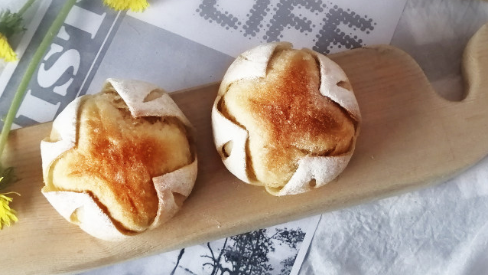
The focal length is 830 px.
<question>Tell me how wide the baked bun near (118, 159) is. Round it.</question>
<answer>8 cm</answer>
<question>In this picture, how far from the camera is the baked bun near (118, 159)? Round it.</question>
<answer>41 cm</answer>
